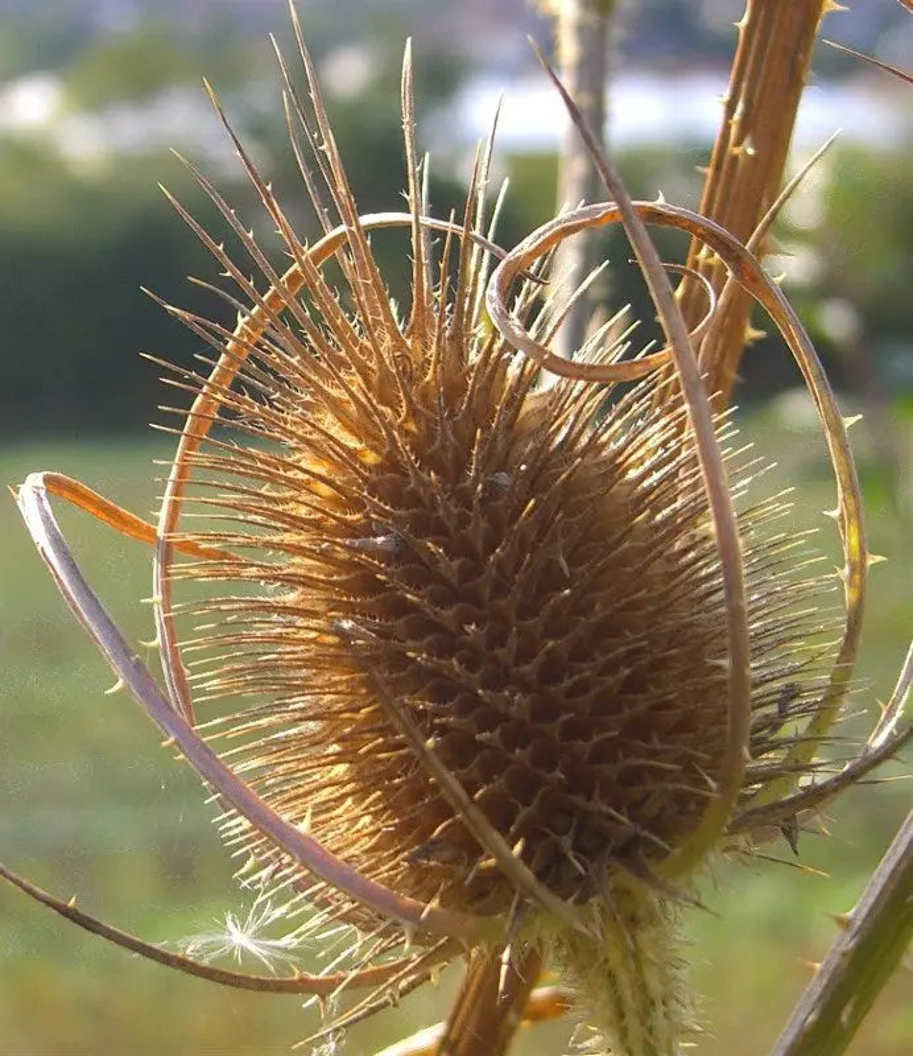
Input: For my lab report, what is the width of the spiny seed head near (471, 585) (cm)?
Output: It measures about 5.2cm.
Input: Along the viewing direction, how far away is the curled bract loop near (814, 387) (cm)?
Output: Somewhere near 18.8cm.
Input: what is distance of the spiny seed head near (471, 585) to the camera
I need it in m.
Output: The depth is 0.183m.
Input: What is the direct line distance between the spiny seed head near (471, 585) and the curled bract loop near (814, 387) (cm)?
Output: It comes to 3.6cm.
